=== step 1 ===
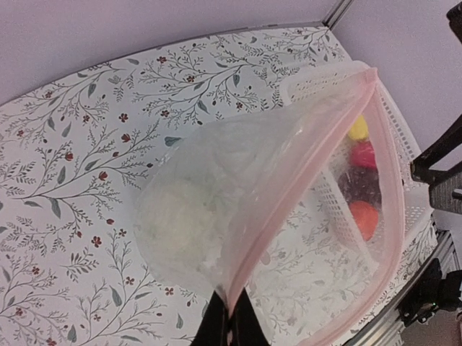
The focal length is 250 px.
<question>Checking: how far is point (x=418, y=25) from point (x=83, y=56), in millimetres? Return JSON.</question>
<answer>{"result_mm": 753}</answer>
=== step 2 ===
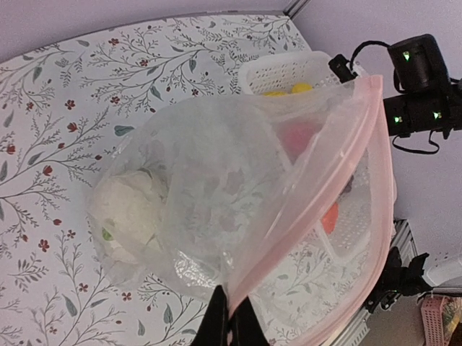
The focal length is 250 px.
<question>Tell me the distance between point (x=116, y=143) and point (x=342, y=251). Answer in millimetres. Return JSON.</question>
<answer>{"result_mm": 406}</answer>
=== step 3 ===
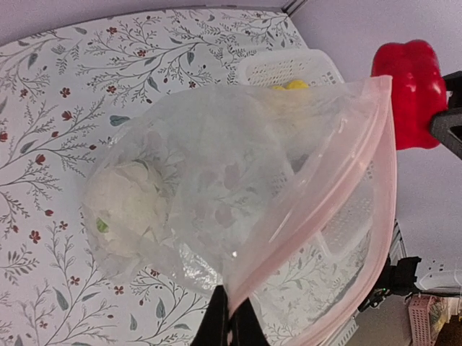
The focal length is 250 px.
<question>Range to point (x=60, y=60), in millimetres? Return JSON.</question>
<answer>{"result_mm": 304}</answer>
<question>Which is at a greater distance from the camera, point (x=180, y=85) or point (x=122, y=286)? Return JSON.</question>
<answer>{"result": "point (x=180, y=85)"}</answer>
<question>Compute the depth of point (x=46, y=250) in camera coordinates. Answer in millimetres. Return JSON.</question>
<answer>{"result_mm": 251}</answer>
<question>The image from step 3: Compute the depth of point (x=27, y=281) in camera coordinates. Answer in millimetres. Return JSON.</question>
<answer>{"result_mm": 227}</answer>
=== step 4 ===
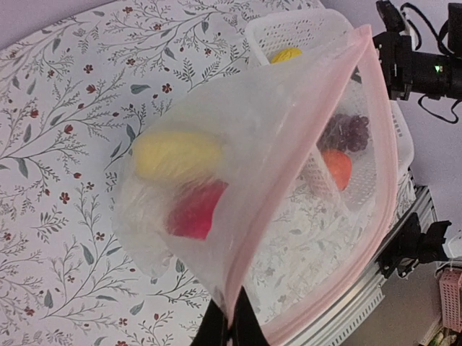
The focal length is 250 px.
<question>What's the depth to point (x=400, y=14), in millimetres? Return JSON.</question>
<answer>{"result_mm": 231}</answer>
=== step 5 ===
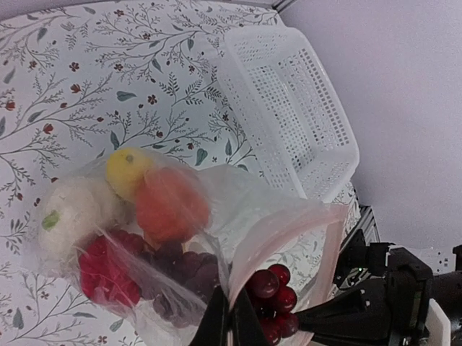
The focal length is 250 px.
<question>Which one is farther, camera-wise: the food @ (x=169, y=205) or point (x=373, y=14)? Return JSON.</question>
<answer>{"result": "point (x=373, y=14)"}</answer>
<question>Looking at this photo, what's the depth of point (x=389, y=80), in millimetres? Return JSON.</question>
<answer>{"result_mm": 542}</answer>
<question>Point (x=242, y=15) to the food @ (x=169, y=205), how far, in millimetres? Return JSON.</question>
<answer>{"result_mm": 545}</answer>
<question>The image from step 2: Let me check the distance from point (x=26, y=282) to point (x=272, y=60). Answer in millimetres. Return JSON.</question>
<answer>{"result_mm": 497}</answer>
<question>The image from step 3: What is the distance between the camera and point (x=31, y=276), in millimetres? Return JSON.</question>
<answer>{"result_mm": 232}</answer>
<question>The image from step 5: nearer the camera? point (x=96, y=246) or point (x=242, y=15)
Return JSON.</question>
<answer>{"result": "point (x=96, y=246)"}</answer>
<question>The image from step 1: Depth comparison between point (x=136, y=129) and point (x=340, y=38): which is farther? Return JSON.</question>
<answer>{"result": "point (x=340, y=38)"}</answer>
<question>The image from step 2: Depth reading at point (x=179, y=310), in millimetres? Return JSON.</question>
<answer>{"result_mm": 315}</answer>
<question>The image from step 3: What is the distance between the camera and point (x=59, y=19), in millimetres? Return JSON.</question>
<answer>{"result_mm": 305}</answer>
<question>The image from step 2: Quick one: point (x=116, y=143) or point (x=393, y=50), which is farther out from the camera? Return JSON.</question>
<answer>{"result": "point (x=116, y=143)"}</answer>
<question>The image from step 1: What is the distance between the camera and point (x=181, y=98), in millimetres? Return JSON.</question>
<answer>{"result_mm": 430}</answer>
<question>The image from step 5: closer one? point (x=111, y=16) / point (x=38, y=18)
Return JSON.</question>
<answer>{"result": "point (x=38, y=18)"}</answer>
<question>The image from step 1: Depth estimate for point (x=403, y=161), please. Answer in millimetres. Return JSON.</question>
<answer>{"result_mm": 444}</answer>
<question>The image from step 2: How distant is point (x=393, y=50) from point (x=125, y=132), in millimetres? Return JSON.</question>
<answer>{"result_mm": 389}</answer>
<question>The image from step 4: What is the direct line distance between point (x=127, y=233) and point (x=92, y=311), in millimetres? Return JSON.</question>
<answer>{"result_mm": 145}</answer>
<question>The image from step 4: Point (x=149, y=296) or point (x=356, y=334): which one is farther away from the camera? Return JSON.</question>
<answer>{"result": "point (x=356, y=334)"}</answer>
